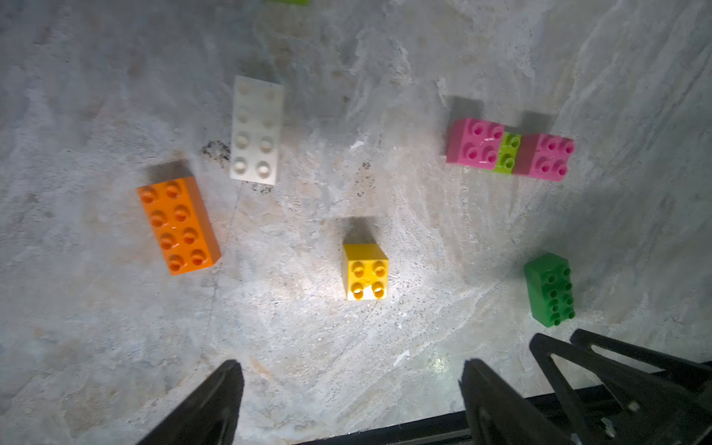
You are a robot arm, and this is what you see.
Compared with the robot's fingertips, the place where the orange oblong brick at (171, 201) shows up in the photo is higher.
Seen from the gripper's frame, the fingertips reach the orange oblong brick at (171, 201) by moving 13 centimetres to the left, 2 centimetres up and 11 centimetres forward.
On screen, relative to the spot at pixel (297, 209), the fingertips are lower.
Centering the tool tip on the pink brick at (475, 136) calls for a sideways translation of 9 centimetres to the right.
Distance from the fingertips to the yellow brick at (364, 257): 11 centimetres.
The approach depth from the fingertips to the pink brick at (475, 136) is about 13 centimetres.
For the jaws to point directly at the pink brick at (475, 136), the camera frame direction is up.
